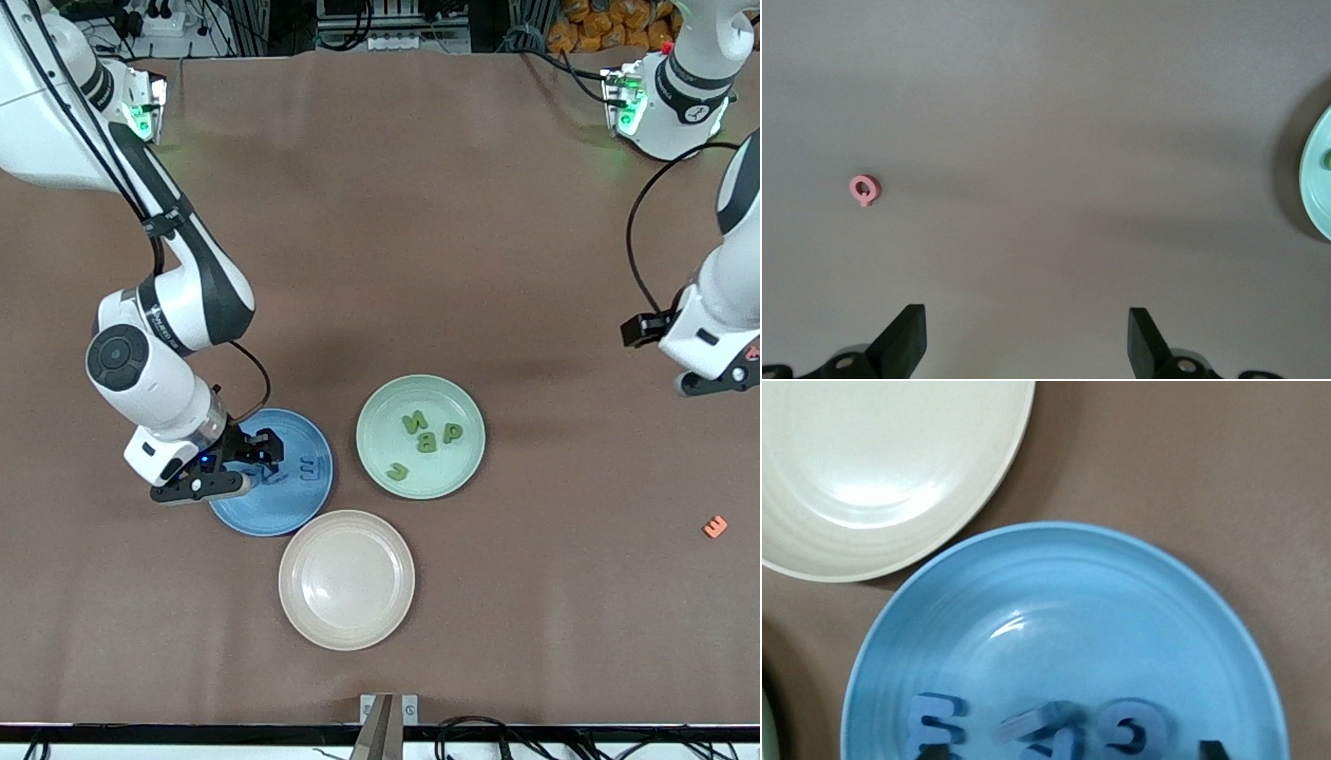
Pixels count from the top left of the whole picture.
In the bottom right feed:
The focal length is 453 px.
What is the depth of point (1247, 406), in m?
0.209
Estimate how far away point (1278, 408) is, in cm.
20.6
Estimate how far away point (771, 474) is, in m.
0.250
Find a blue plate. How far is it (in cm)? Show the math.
Position in the image: (1066, 598)
Edges: (846, 693), (1277, 693)
Size in pixels = 1277 - 846 = 431 px
Physical size: about 19.2 cm
Depth = focal length * physical size / size in pixels = 453 * 19.2 / 431 = 20.2 cm
